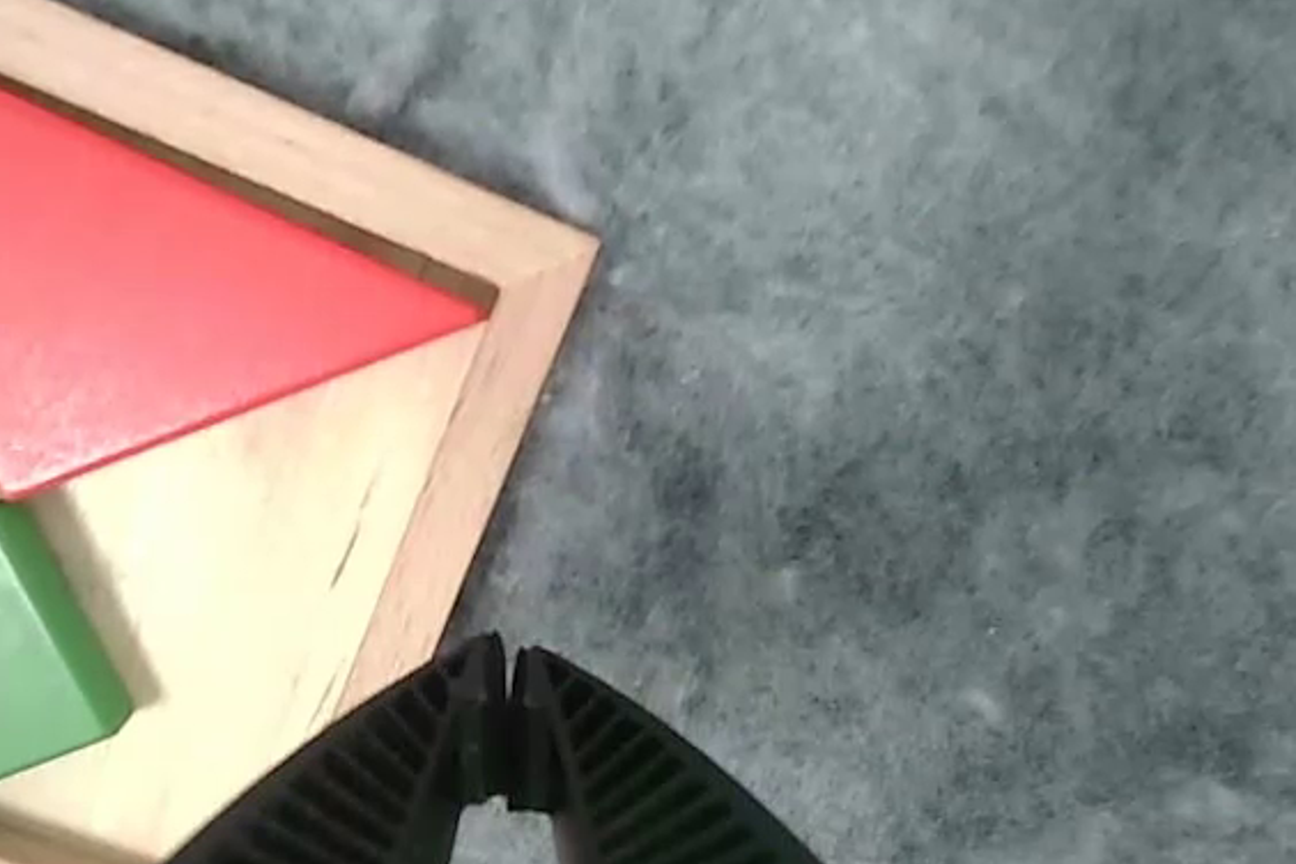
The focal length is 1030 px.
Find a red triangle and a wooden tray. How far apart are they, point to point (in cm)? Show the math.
Red triangle: pixel (104, 302), depth: about 13.5 cm
Wooden tray: pixel (267, 566), depth: about 15.1 cm
Difference across the image: about 3.9 cm
Depth difference = 15.1 - 13.5 = 1.6 cm
Distance = sqrt(difference across the image^2 + depth difference^2) = sqrt(3.9^2 + 1.6^2) = 4.2 cm
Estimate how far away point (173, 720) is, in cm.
15.5
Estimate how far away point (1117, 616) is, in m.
0.158
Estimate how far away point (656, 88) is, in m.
0.142
